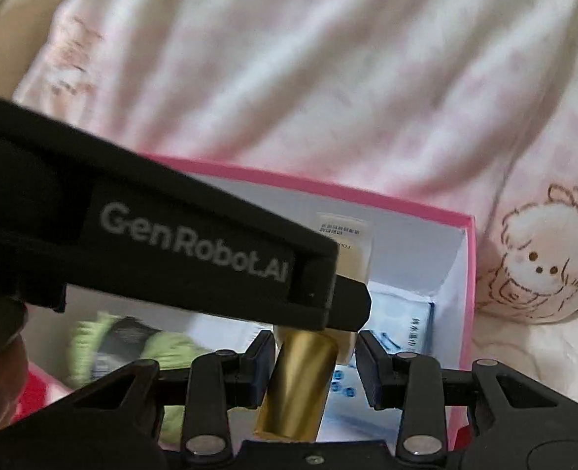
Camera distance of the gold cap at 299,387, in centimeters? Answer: about 11.5 cm
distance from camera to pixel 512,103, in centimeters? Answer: about 20.6 cm
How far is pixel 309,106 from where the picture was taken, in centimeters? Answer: about 27.2 cm
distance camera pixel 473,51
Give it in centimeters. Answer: about 20.4 cm
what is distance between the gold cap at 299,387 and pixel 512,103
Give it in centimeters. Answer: about 22.5 cm
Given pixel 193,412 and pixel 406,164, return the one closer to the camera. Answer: pixel 193,412
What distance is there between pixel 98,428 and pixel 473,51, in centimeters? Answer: about 27.3 cm
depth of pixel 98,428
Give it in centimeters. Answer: about 5.7 cm
